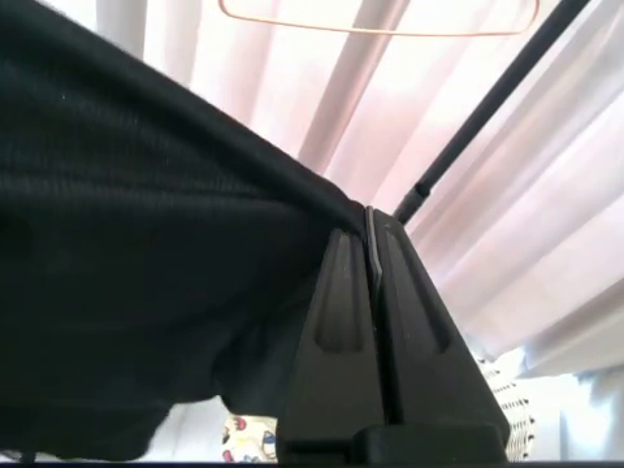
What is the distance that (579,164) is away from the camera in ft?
2.729

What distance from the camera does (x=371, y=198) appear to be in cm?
110.0

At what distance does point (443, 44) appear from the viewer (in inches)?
31.48

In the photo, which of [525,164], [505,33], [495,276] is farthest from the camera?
[495,276]

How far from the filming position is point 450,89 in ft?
2.777

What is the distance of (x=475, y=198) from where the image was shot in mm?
1002

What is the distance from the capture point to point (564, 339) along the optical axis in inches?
45.59

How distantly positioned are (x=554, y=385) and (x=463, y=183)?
2.625 feet

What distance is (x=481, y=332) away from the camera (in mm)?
1293

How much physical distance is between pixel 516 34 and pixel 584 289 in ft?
2.189

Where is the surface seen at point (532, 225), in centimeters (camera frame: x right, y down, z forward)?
(52.5, -2.0, 97.4)

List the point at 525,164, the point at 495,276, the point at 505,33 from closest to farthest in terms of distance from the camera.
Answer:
the point at 505,33, the point at 525,164, the point at 495,276

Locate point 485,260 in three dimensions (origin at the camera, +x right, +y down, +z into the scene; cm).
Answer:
(46.7, 7.2, 110.9)

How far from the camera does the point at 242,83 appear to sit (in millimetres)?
1063

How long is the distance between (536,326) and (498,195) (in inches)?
18.01

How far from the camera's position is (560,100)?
774 millimetres

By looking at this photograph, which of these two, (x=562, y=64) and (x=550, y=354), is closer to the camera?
(x=562, y=64)

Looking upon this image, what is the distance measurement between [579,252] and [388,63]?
0.624 metres

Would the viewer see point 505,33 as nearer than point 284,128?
Yes

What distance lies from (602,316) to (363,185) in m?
0.706

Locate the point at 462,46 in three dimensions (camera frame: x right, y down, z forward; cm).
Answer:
(28.7, -35.9, 78.6)

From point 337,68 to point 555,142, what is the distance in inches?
19.09
